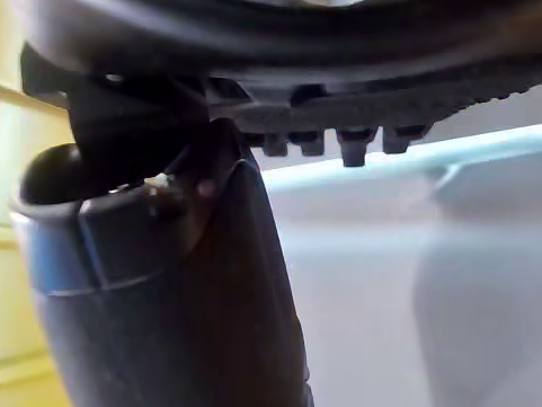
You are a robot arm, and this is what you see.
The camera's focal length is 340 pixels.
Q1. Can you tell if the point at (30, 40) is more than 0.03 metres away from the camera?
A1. yes

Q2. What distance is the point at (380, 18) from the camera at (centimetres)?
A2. 5 centimetres

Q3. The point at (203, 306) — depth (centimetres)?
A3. 6 centimetres

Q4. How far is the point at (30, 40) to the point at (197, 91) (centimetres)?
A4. 3 centimetres

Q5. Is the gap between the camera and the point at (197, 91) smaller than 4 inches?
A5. yes

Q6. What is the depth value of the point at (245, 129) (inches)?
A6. 3 inches

